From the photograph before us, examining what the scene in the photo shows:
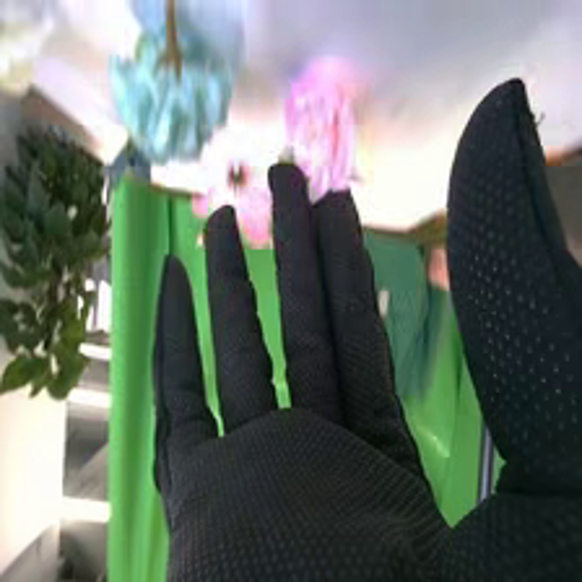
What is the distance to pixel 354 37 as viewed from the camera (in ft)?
0.34

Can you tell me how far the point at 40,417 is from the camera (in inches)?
112.77

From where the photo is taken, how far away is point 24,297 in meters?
2.50

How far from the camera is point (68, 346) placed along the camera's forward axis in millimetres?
2657

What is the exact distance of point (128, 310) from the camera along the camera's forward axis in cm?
129.5

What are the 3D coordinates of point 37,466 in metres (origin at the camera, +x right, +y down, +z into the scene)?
(-2.507, 0.977, 2.849)

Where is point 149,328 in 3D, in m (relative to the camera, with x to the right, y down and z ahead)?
(-0.663, 0.102, 1.341)

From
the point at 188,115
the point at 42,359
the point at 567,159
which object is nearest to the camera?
the point at 188,115

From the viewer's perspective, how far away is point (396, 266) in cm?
89.1

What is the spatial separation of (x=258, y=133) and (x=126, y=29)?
8.0cm

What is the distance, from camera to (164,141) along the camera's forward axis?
102mm

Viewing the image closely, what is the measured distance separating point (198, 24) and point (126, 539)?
137.6cm

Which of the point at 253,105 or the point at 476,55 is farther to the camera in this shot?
the point at 253,105

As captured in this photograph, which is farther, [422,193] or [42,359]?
[42,359]

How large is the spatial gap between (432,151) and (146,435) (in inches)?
53.75

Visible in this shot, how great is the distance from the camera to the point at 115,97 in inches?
3.92

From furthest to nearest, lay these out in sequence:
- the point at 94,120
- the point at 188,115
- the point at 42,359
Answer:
the point at 42,359
the point at 94,120
the point at 188,115

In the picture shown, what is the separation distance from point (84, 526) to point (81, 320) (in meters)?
1.45

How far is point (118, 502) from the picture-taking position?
3.818ft

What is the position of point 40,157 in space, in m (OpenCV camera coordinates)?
(-2.197, -0.643, 2.521)

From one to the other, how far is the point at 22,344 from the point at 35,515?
1.04 metres

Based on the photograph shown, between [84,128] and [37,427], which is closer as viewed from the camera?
[84,128]

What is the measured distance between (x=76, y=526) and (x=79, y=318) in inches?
57.64
